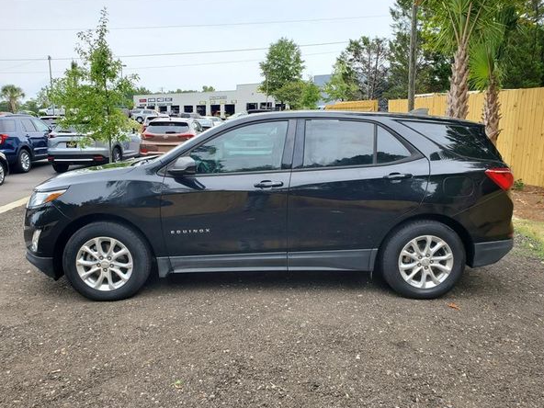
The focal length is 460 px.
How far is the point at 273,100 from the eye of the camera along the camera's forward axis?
68017 millimetres

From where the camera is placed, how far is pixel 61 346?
11.0 ft

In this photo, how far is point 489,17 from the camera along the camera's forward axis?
841 centimetres

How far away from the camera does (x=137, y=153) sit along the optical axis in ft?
50.4

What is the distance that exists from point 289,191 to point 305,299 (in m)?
1.00

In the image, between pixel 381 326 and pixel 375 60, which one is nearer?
pixel 381 326

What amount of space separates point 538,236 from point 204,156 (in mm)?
4969

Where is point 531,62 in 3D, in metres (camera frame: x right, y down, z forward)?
(8.82, -4.83, 15.74)

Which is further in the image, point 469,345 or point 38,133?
point 38,133

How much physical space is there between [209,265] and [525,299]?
117 inches

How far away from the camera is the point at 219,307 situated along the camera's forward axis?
4001 millimetres

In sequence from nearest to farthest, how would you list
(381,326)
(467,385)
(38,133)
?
(467,385), (381,326), (38,133)

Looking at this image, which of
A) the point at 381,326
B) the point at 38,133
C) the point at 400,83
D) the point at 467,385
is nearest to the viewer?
the point at 467,385

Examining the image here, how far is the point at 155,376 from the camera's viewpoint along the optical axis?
9.71ft

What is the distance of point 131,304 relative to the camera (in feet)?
13.4

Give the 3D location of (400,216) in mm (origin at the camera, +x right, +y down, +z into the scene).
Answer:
(1164, 113, 4174)

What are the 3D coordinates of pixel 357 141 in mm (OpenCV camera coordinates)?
(794, -588, 4294)

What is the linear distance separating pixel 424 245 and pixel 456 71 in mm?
5679

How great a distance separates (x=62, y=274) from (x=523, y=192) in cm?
885

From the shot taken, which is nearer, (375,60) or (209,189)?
(209,189)

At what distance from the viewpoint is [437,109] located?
14.8 m

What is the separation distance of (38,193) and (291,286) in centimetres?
256

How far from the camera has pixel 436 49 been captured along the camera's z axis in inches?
376
